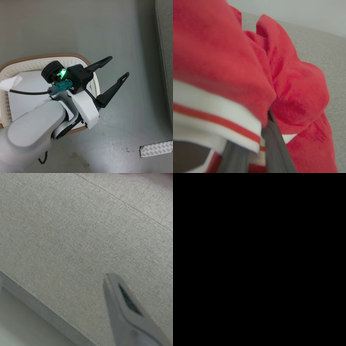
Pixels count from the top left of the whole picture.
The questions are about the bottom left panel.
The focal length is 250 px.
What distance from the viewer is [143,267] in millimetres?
338

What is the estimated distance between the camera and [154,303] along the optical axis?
34.7cm

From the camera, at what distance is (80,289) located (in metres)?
0.382

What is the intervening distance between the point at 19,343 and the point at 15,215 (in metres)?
0.252

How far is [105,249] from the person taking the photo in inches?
13.61

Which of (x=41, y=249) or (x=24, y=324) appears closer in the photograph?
(x=41, y=249)

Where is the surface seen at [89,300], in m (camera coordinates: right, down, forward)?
(0.003, 0.061, 0.385)

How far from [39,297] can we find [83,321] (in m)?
0.086

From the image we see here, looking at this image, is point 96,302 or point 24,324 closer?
point 96,302

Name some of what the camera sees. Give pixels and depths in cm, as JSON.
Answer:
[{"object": "grey seat", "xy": [128, 234], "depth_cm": 33.7}]

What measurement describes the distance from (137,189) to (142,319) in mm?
295

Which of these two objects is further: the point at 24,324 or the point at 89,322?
the point at 24,324

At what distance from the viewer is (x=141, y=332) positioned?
0.267 feet

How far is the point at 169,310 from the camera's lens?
34.2 centimetres

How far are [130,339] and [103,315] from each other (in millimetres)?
310

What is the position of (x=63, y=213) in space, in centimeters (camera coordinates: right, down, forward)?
(-3.3, -6.5, 35.1)

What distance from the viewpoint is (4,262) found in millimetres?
432

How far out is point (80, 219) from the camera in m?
0.347
